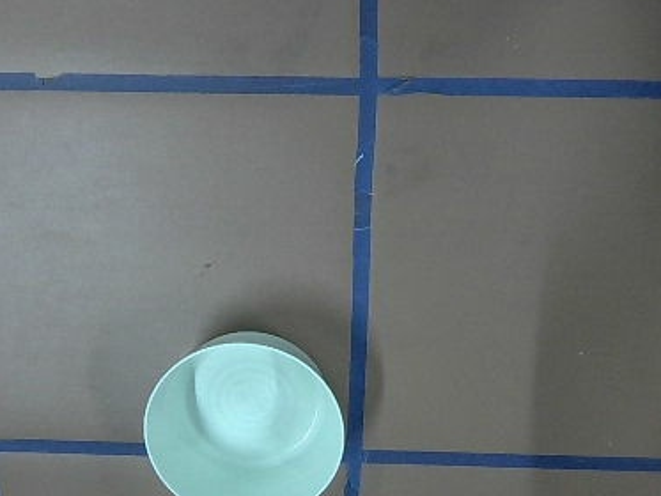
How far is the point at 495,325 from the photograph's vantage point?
50.5 cm

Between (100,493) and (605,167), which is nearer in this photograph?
(605,167)

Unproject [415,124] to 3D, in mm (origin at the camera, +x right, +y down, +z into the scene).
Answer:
(48, -70, 469)

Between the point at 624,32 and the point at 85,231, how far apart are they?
32.7 cm

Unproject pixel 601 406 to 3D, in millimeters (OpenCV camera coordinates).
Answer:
(170, 100, 520)

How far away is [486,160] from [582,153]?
5.4cm

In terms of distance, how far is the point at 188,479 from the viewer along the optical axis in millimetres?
502

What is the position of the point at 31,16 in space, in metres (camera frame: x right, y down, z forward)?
(-0.167, -0.129, 0.456)

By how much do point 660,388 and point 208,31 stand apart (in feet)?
1.142

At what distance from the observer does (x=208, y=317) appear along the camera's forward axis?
0.507 metres

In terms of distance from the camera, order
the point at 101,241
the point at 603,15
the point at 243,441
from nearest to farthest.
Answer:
the point at 603,15 < the point at 101,241 < the point at 243,441

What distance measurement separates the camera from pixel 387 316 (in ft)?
1.655

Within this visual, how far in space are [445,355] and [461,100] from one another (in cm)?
15.7

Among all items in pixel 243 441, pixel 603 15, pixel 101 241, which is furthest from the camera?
pixel 243 441

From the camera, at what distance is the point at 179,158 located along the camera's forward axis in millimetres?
478

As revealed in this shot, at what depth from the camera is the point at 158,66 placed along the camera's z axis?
462mm

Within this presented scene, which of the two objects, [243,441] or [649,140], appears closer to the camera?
[649,140]

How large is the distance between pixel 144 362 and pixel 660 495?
344 millimetres

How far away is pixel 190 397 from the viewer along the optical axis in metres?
0.517

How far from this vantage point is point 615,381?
0.515 meters

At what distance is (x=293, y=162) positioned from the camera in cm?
47.7

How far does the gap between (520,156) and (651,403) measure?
7.14 inches

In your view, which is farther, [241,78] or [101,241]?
[101,241]
